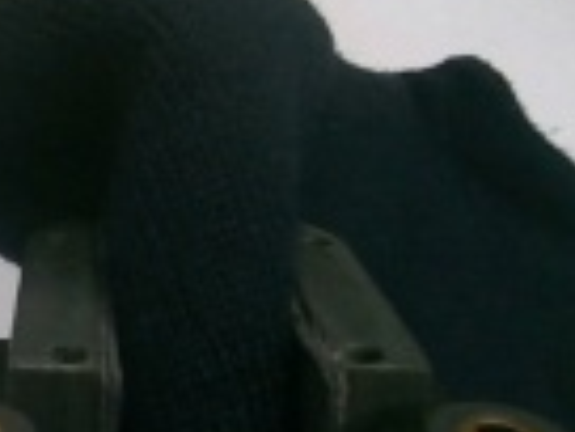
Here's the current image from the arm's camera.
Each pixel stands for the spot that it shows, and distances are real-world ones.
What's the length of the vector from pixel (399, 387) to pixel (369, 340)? 6 mm
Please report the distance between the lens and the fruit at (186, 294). I don't see the fruit anywhere in the frame.
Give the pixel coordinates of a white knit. This image doesn't seem to have a white knit in it.
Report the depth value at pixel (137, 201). 92 mm
